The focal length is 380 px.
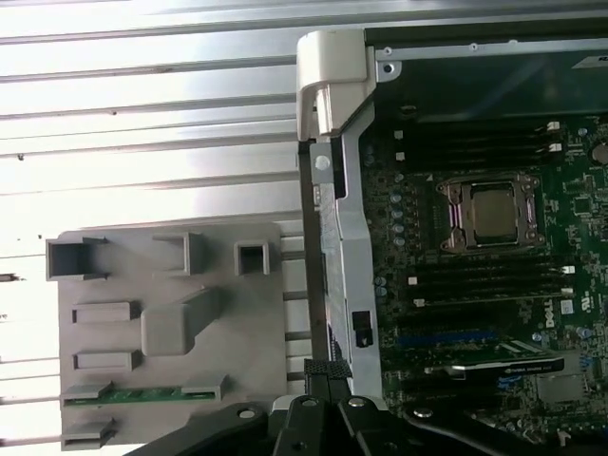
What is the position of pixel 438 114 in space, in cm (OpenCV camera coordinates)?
(12.7, -11.1, 35.0)

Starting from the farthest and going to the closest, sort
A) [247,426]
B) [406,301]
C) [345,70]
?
[406,301], [345,70], [247,426]

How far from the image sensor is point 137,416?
0.36 m

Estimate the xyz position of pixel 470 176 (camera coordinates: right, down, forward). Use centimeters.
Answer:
(16.1, -5.5, 36.0)

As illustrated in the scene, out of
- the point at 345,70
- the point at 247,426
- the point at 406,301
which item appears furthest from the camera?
the point at 406,301

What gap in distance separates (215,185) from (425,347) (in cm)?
24.9

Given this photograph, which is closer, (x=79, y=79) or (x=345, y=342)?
(x=345, y=342)

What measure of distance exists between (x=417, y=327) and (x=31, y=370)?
37.7 centimetres

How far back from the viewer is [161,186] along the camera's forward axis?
0.38 m

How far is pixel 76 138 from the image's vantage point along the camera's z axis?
37.5 centimetres

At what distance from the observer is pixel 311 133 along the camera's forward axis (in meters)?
0.31

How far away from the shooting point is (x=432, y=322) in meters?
0.35

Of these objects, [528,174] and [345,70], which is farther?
[528,174]

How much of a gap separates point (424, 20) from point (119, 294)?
41.3cm

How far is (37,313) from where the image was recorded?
36.8 cm

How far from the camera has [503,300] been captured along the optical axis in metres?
0.36

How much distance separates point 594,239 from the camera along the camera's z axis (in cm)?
36.3

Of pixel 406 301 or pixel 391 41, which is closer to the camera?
pixel 391 41

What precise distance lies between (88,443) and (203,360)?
0.398 feet

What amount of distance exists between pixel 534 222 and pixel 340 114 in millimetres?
254

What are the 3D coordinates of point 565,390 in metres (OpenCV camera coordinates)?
(0.248, 0.149, 0.351)

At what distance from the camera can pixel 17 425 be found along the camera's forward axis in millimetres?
364

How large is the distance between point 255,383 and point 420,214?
22.6cm
